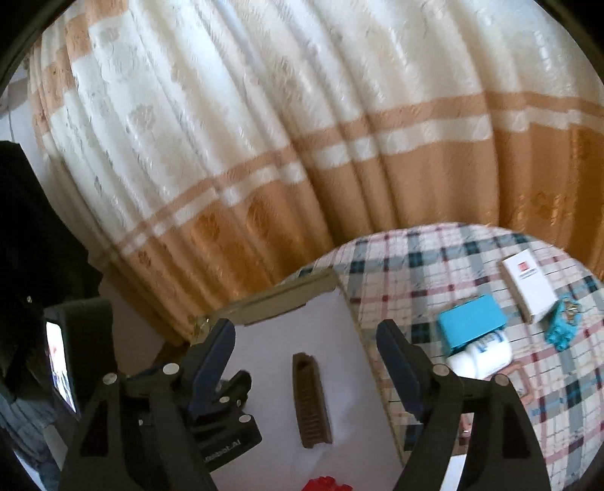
Relative to the camera, is the surface at [234, 429] nearer than the surface at [139, 342]?
yep
Guess how far the surface at [191, 274] is from the lens. Report lengths in millimeters. No need to be exact. Answer in a sentence.
It's about 670 mm away.
In terms of distance to the camera, which is greater: the surface at [272, 391] or the surface at [369, 122]? Tell me briefly.
The surface at [369, 122], I'd say.
What distance is the surface at [451, 359] from the camera at in millimeters? No need to be exact. Answer in a sentence.
The camera is 151 mm from the surface at [451, 359].
Checking: how far is the surface at [171, 166] from my camera right now in millimeters? No need to be exact. Tell me briefly.
Depth: 457 mm.
